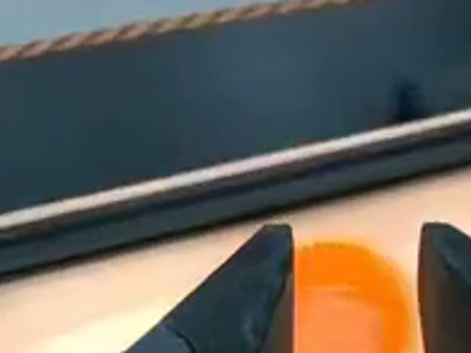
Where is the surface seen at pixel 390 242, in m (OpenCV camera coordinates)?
(0.080, 0.034, 0.402)

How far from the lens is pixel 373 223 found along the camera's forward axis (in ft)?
1.340

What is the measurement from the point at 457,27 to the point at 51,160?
21.90 inches

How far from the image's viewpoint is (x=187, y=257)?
1.310 ft

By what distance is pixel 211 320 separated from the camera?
7.6 cm

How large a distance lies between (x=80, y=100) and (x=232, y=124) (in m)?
0.191

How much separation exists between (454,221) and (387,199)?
0.037 meters

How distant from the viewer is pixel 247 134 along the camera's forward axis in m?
0.929

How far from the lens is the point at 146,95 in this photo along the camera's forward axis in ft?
3.163

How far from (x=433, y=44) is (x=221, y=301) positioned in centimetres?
98.5

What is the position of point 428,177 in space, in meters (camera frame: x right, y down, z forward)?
(0.106, 0.000, 0.422)

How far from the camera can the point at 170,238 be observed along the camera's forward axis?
0.405 meters

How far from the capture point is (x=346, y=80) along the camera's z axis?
0.974 m

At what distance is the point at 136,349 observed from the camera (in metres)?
0.071

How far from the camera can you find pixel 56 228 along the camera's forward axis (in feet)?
1.317

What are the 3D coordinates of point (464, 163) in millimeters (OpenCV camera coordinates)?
(126, -8, 423)
